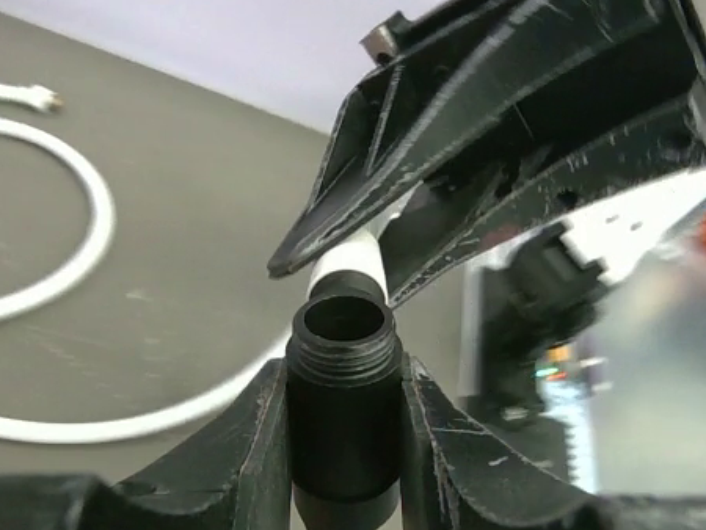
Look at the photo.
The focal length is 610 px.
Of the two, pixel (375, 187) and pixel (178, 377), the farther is pixel (178, 377).
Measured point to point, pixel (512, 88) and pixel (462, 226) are 0.041 m apart.
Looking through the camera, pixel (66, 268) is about 0.521 m away.
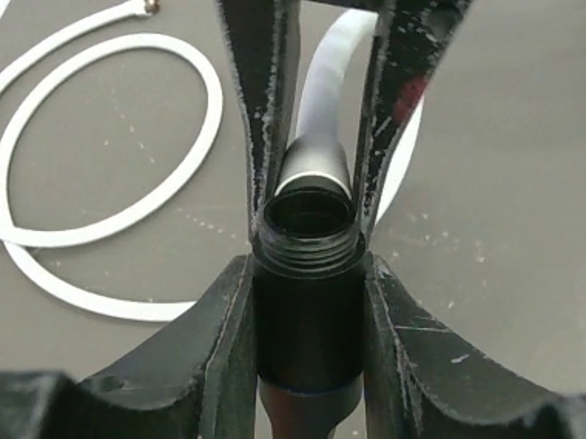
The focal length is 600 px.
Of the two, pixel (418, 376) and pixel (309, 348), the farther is pixel (309, 348).
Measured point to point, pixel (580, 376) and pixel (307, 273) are 0.341 m apart.
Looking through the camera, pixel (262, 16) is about 0.132 m away.
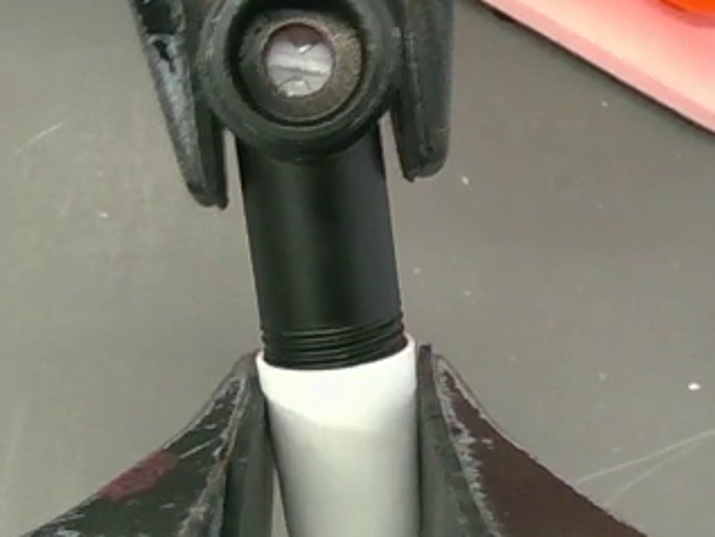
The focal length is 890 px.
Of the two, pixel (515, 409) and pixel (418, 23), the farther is pixel (515, 409).
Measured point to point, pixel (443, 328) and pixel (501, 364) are 0.034 m apart.
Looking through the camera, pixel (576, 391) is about 0.439 m away.
